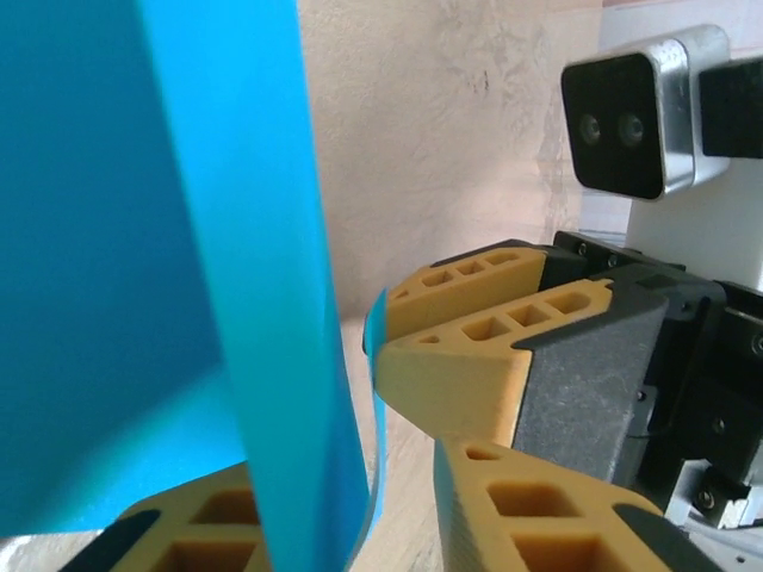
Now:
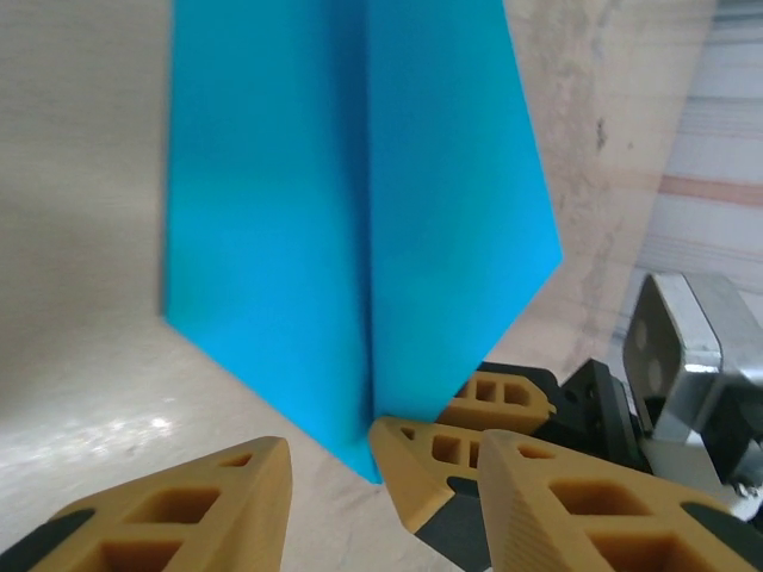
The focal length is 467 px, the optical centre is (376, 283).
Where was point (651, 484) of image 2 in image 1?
on the gripper
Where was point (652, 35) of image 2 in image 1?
out of view
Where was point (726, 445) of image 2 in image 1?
moved
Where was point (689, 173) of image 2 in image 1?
out of view
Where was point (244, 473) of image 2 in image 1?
on the gripper
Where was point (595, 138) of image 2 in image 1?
out of view
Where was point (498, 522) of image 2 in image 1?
on the gripper
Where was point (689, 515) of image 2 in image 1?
on the gripper
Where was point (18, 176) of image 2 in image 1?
out of view
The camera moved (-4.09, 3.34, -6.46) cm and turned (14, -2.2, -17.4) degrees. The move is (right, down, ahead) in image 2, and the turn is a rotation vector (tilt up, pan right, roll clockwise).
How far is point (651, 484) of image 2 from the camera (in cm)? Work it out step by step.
In image 1: it moves with the camera, so can't triangulate
Depth ≈ 6.8 cm
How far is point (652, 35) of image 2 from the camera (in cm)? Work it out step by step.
In image 1: out of view, so can't triangulate
Depth ≈ 38.2 cm
